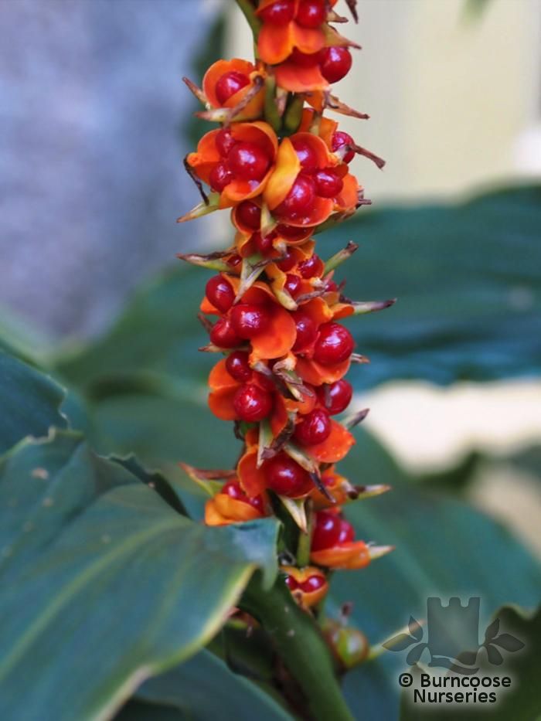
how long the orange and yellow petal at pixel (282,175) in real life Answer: 13 millimeters.
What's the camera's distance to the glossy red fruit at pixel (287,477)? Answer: 251 millimeters.
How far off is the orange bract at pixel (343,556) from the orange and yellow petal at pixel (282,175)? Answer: 81 millimeters.
